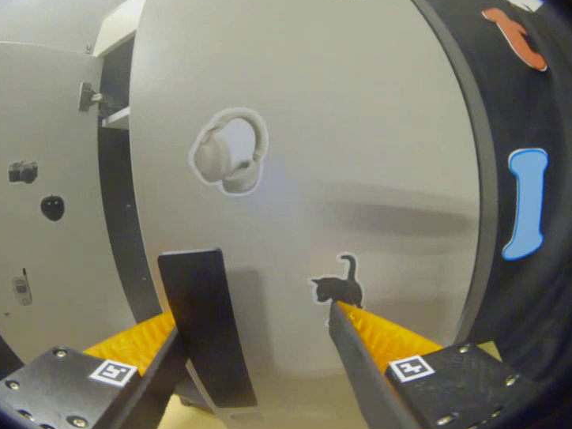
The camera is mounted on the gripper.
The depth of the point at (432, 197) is 15 centimeters.
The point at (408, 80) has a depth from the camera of 14 centimeters.
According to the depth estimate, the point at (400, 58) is 14 centimeters from the camera.
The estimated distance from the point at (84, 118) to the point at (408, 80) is 43 centimeters.
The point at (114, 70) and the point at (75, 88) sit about 11 centimeters from each other.
